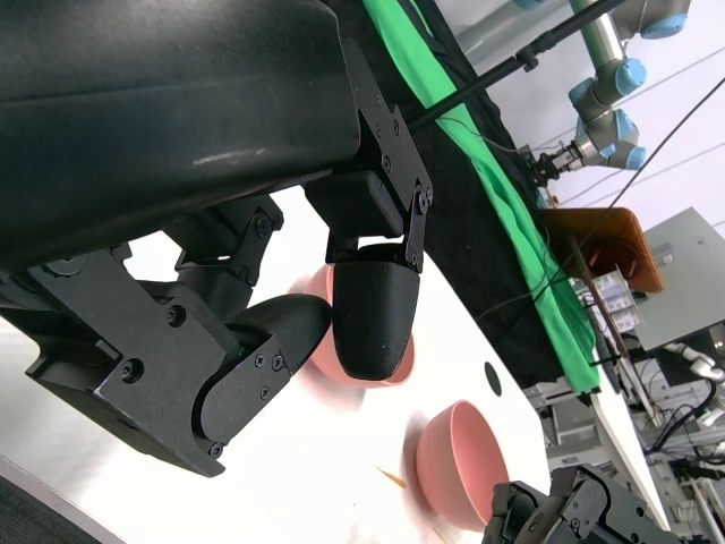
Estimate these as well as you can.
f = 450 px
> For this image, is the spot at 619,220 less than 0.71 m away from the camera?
No.
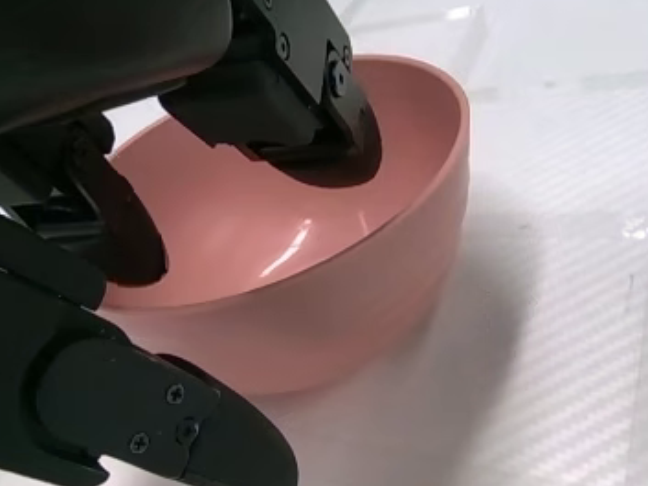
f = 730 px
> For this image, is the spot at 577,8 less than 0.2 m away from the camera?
No.
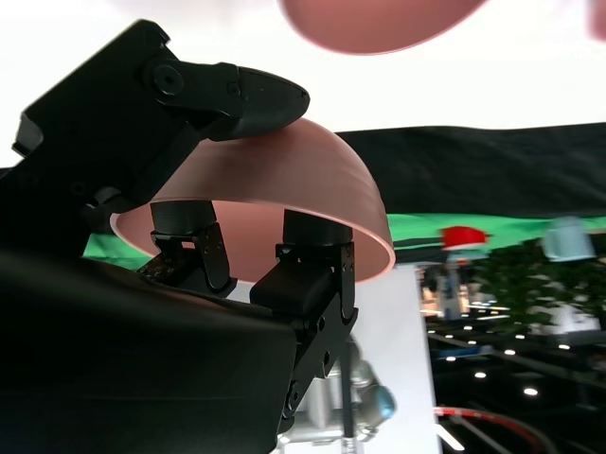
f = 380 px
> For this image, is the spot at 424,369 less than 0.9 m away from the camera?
No.
